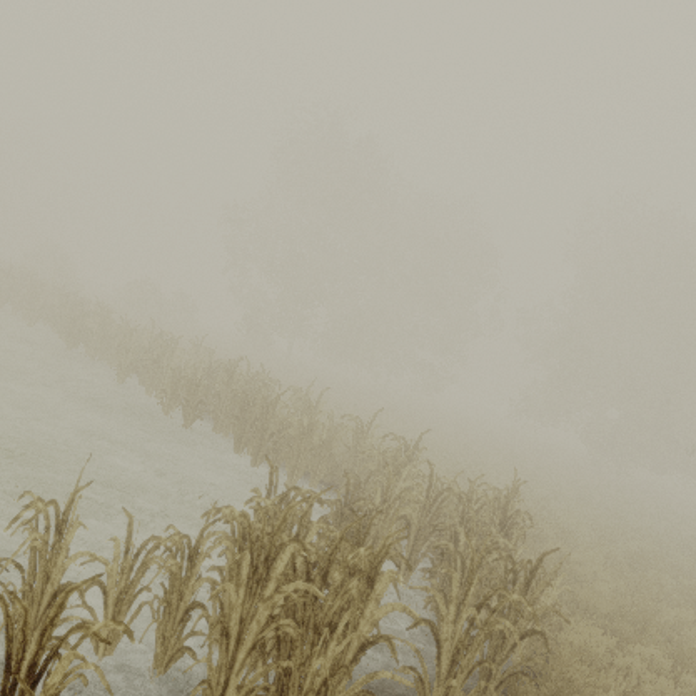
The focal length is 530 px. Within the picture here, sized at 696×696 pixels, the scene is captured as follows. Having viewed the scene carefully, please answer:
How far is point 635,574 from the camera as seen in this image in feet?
38.6

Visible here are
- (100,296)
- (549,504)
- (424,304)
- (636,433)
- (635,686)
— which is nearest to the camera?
(635,686)

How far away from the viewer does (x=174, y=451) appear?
11330 millimetres

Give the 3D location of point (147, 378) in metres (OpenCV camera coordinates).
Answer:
(-5.95, 0.92, 15.40)

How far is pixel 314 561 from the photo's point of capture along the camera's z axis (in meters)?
5.09

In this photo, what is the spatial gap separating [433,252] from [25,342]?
28.1m

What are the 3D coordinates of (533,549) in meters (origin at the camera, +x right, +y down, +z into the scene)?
(3.76, 4.16, 10.91)

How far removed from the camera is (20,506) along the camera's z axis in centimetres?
698

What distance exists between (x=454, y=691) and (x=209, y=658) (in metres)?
2.34

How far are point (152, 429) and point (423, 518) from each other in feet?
23.8

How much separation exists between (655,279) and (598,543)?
2466 cm

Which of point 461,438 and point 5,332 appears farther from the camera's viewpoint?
point 461,438

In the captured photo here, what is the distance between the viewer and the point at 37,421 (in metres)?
10.6

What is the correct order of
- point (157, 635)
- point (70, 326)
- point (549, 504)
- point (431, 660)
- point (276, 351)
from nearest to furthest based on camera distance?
point (157, 635)
point (431, 660)
point (549, 504)
point (70, 326)
point (276, 351)

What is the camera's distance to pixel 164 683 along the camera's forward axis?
14.6 feet

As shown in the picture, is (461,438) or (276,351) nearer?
(461,438)

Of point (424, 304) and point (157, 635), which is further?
point (424, 304)

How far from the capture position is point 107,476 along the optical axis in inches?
352

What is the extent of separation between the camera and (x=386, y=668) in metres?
5.79

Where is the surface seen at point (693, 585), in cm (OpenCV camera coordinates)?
(737, 512, 1161)

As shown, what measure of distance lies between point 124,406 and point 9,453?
503cm
